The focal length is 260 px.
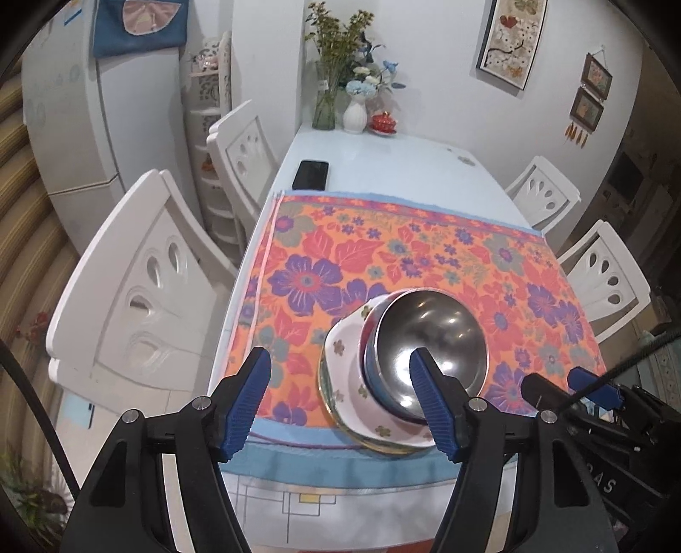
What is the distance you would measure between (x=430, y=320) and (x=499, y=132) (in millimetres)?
1230

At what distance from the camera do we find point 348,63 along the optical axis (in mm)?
720

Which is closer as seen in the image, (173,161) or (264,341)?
(264,341)

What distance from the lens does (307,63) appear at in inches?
28.25

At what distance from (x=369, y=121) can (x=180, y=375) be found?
108.1 centimetres

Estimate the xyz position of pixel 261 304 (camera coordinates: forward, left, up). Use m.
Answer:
(0.356, 0.108, -0.030)

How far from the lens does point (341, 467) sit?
23.8cm

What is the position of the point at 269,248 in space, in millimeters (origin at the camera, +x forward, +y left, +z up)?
(430, 115, 60)

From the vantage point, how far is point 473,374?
0.213 meters

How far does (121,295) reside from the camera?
243 millimetres

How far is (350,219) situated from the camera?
51.2 cm

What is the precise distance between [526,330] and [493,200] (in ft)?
1.671

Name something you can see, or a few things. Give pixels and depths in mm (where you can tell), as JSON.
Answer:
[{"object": "steel bowl", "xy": [429, 340]}, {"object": "plates", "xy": [361, 408], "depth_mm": 254}]

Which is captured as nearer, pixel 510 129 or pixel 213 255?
pixel 213 255

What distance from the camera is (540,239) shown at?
59.6 cm

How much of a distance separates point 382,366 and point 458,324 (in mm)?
92

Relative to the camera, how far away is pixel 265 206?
1.743 ft

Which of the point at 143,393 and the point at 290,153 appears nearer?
the point at 143,393
